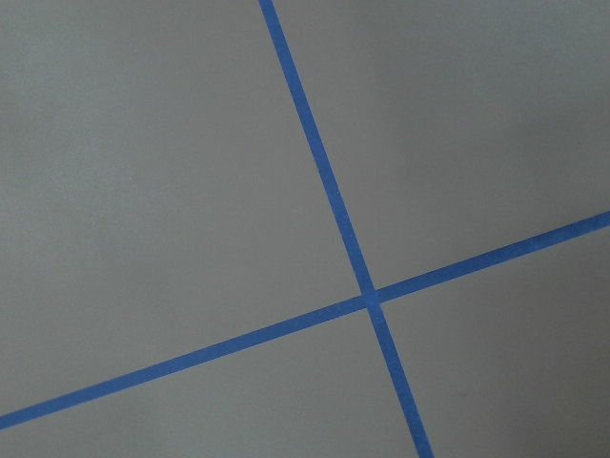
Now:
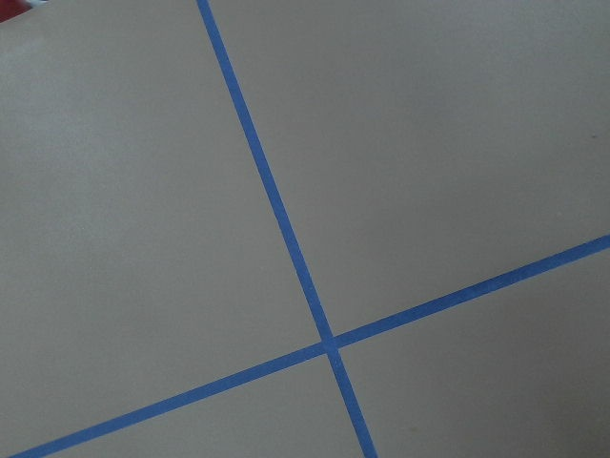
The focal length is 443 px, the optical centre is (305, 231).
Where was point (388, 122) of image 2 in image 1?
[445, 48]
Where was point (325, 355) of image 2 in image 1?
[365, 310]
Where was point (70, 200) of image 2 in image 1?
[76, 131]
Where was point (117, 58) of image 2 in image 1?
out of view
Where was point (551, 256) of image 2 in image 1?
out of view
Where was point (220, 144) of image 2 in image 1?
[250, 70]
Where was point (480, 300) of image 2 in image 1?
[545, 252]
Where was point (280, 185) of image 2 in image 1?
[318, 118]
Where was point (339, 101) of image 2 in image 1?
[389, 23]
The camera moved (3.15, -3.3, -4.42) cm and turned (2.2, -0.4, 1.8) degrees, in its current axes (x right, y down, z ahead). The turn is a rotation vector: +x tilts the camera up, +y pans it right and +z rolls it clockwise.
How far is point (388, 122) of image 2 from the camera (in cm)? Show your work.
Same point in image 1: (445, 48)
Lens distortion: small
With the camera's turn undone = (445, 48) rotated by (-2.2, 0.4, -1.8) degrees = (441, 63)
Disparity in y = 63 − 122 = -59 px
Pixels from centre = 63 − 231 = -168 px
Depth = (focal length × move down − pixels from centre × move ahead) ÷ disparity = (443 × (-3.3) − (-168) × (-4.42)) ÷ (-59) = (-1461.9 − 742.56) ÷ (-59) = -2204.46 ÷ (-59) = 37.4 cm
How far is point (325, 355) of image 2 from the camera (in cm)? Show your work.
Same point in image 1: (365, 310)
Lens distortion: small
With the camera's turn undone = (365, 310) rotated by (-2.2, 0.4, -1.8) degrees = (371, 326)
Disparity in x = 371 − 325 = 46 px
Pixels from centre = 371 − 305 = 66 px
Depth = (focal length × move right − pixels from centre × move ahead) ÷ disparity = (443 × 3.15 − 66 × (-4.42)) ÷ 46 = (1395.45 − (-291.72)) ÷ 46 = 1687.17 ÷ 46 = 36.7 cm
